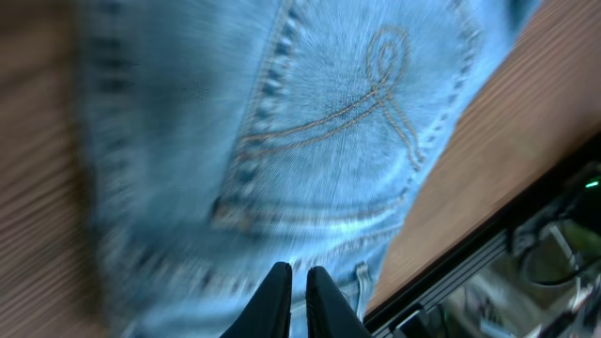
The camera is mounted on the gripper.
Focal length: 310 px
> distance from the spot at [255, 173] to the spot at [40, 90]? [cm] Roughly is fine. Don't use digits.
ten centimetres
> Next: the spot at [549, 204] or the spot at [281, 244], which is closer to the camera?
the spot at [281, 244]
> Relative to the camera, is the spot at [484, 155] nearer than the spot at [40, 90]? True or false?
false
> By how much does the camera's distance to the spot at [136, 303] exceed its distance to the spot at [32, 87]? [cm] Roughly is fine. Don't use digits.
eight centimetres
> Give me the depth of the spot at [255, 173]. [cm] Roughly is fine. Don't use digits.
eighteen centimetres
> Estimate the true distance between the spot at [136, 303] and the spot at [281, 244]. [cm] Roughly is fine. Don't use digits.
ten centimetres
